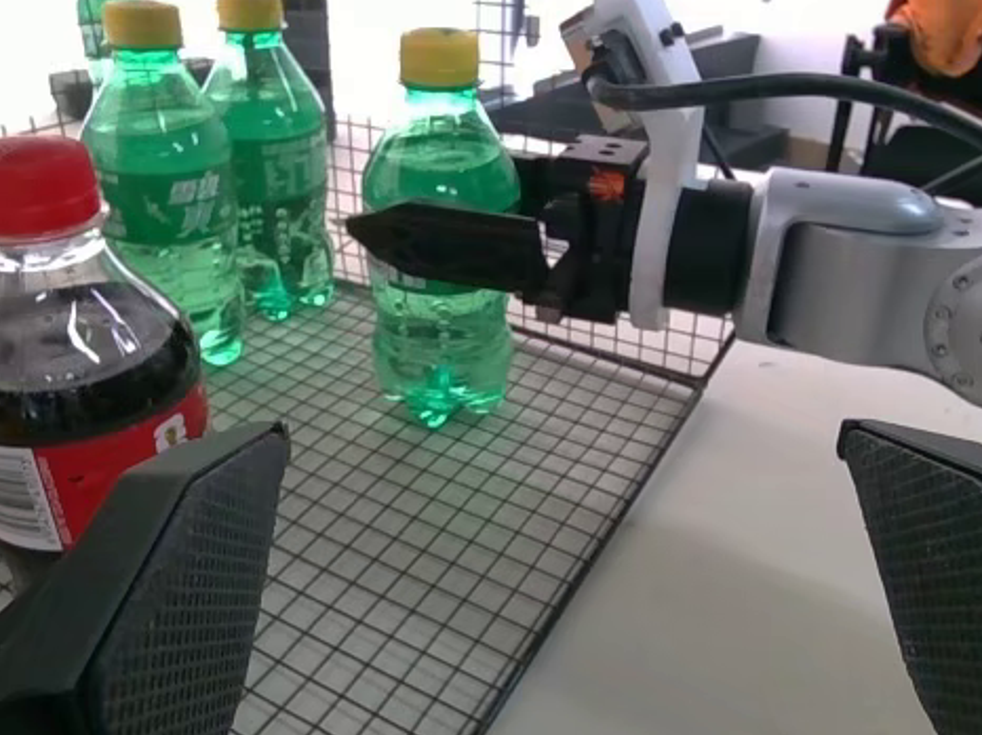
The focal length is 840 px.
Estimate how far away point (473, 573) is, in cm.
29.4
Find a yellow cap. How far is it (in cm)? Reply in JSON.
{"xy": [441, 60], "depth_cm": 28.3}
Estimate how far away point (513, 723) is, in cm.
24.4
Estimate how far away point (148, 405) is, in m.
0.204
